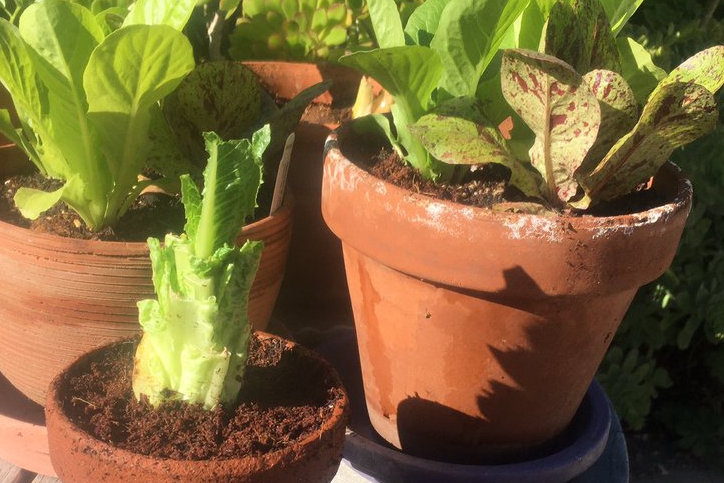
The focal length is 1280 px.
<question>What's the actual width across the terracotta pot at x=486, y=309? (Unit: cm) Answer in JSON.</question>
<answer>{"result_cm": 17.2}</answer>
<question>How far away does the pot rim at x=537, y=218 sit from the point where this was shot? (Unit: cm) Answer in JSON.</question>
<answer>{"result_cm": 64.8}</answer>
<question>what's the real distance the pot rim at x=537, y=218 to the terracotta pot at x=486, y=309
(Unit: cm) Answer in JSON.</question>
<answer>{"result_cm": 6.5}</answer>
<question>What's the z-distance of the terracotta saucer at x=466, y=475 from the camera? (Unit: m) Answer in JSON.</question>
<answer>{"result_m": 0.724}</answer>
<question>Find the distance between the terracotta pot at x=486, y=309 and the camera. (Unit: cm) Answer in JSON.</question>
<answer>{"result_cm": 68.9}</answer>
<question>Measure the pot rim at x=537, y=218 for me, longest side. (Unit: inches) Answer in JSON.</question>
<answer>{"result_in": 7.4}</answer>
